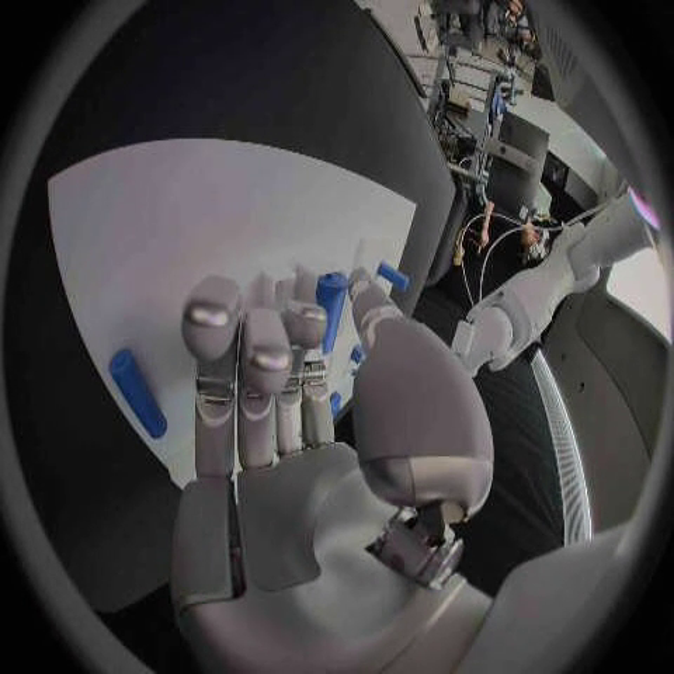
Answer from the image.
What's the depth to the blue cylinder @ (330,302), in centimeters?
14 cm
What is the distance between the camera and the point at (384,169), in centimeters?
18 cm
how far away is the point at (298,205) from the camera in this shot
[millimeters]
122 mm
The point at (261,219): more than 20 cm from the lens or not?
No
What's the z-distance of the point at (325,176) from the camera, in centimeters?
13 cm
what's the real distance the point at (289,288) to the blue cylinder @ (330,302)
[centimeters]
4 cm
